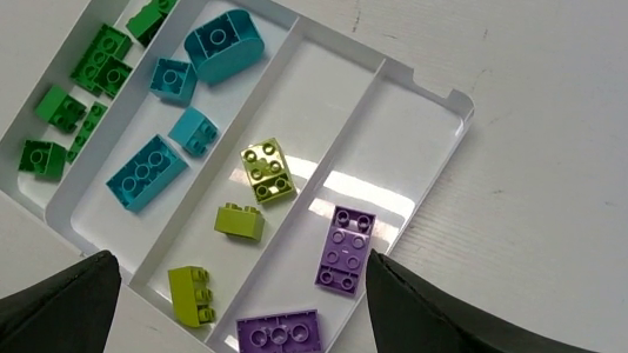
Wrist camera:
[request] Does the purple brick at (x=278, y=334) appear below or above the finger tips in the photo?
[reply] below
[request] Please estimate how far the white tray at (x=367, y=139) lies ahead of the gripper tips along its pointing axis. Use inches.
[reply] about 8.1 in
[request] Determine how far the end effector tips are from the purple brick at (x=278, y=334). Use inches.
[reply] about 8.6 in
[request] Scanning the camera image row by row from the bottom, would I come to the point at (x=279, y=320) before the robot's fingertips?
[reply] yes
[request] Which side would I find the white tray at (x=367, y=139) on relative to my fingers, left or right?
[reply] right
